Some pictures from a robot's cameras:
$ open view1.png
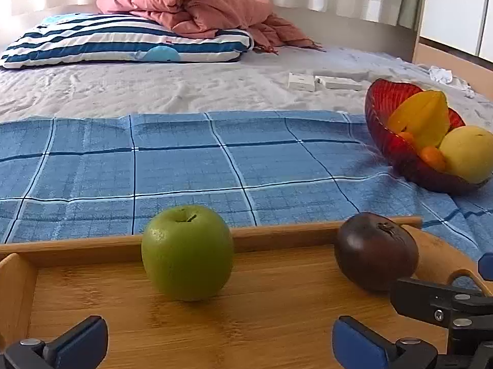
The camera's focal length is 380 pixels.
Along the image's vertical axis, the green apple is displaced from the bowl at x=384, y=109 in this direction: down.
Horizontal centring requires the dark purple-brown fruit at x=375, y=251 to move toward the left.
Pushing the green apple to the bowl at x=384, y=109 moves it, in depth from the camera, farther
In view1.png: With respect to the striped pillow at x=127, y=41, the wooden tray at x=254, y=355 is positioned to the right in the frame.
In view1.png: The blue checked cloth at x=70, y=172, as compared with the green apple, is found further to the left in the image.
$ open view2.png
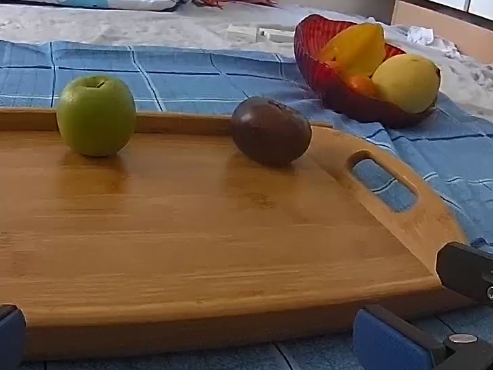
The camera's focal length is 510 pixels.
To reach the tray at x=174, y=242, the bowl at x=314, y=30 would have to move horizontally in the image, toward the left.
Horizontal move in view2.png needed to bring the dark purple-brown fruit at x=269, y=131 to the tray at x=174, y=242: left.
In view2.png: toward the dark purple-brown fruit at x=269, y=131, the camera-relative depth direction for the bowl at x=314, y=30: closer
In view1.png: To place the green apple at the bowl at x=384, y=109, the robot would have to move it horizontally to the right in the image.
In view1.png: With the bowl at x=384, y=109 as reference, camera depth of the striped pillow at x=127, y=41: farther.
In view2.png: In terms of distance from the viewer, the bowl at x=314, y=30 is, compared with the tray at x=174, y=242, farther.
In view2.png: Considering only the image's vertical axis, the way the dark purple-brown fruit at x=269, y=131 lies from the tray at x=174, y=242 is up.
